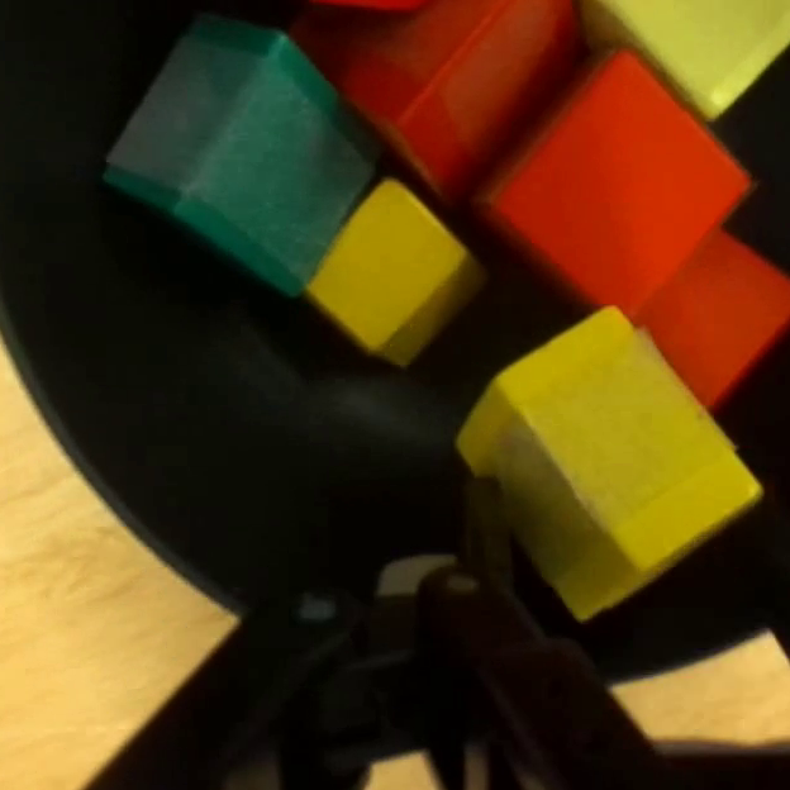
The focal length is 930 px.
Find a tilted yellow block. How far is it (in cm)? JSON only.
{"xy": [623, 445], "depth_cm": 14.5}
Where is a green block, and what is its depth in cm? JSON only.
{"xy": [244, 153], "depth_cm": 15.4}
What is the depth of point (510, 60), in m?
0.16
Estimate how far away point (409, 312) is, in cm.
17.9
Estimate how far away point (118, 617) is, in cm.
21.3
